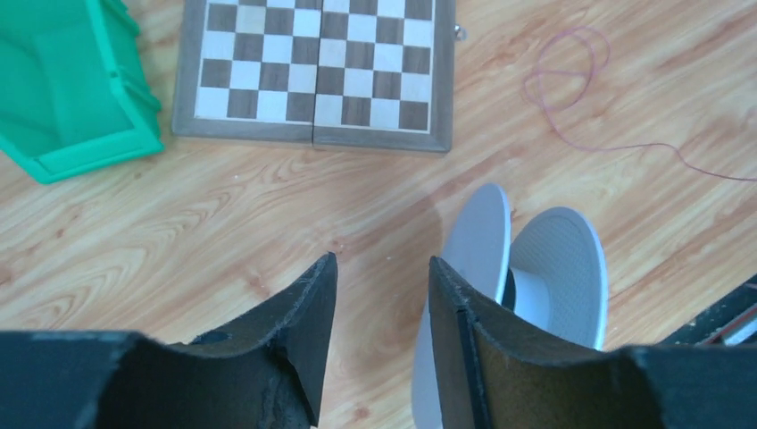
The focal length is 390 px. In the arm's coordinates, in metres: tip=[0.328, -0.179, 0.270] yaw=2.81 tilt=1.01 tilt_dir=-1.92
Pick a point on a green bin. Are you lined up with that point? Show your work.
Green bin: pixel (79, 107)
Going straight down, the gripper lands at: (374, 264)
Offset right in the picture ≈ -0.317 m
Offset up in the picture ≈ 0.162 m
Picture right, in the arm's axes = (cos(yaw), sin(yaw)) = (cos(2.81), sin(2.81)) = (-0.946, 0.326)
Picture up, in the arm's axes = (-sin(yaw), cos(yaw)) = (-0.326, -0.946)
Move = offset right × picture right + offset up × picture up = -0.317 × (-0.946, 0.326) + 0.162 × (-0.326, -0.946) = (0.247, -0.257) m
Goal = tip + move = (0.328, -0.179) + (0.247, -0.257) = (0.575, -0.436) m
Length of the move = √(0.247² + (-0.257)²) = 0.356 m
Lined up (within 0.02 m)? 0.356 ≥ 0.02, so no
